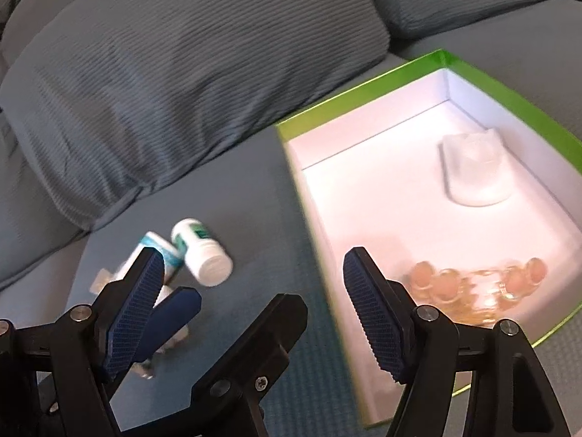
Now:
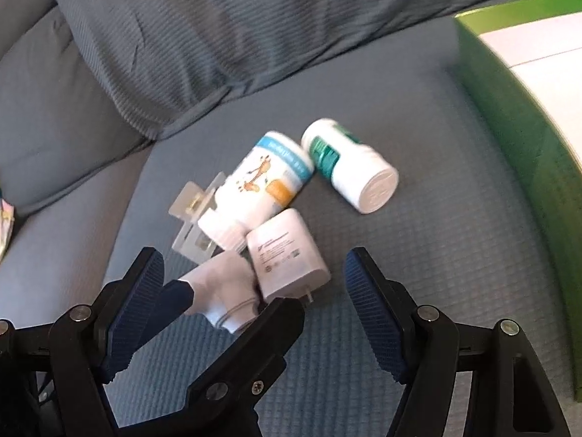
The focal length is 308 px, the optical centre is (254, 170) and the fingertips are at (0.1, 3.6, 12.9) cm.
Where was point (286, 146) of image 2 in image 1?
[157, 243]
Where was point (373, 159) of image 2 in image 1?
[207, 250]
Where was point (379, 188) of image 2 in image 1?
[214, 269]
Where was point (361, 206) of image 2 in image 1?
[204, 282]
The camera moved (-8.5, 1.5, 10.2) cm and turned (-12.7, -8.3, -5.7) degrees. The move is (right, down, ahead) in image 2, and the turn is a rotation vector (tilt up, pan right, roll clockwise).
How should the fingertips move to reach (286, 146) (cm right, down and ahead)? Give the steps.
In image 1: (157, 243)
Lens distortion: too large to triangulate
Depth by eye ≈ 23.2 cm
Right of the camera = (x − centre x) × depth / focal length = (286 − 254) × 23.2 / 308 = 2.4 cm
Down from the camera = (y − centre y) × depth / focal length = (146 − 170) × 23.2 / 308 = -1.8 cm
Offset = (right, down, depth) − fingertips = (2.4, -1.8, 23.2) − (0.1, 3.6, 12.9) = (2.3, -5.4, 10.3) cm
Would the fingertips close on that exact spot? no
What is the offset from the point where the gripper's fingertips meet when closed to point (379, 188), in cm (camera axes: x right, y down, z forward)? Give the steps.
In image 1: (214, 269)
Lens distortion: too large to triangulate
Depth by eye ≈ 19.4 cm
Right of the camera ≈ 8.4 cm
Down from the camera ≈ 1.2 cm
Offset = (right, down, depth) − fingertips = (8.4, 1.2, 19.4) − (0.1, 3.6, 12.9) = (8.3, -2.4, 6.5) cm
Would the fingertips close on that exact spot? no
